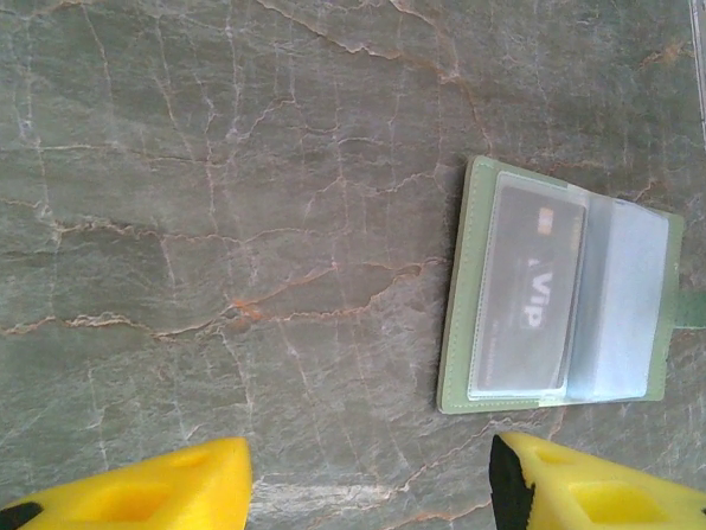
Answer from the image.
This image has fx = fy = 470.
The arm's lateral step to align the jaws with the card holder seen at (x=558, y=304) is 3.3 in to the right.
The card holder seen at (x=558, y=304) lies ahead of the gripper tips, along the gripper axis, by 4.6 in.
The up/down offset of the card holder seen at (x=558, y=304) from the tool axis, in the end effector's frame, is 1.1 in down.
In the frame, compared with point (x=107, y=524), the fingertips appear higher.
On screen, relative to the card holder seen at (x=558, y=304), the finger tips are lower.
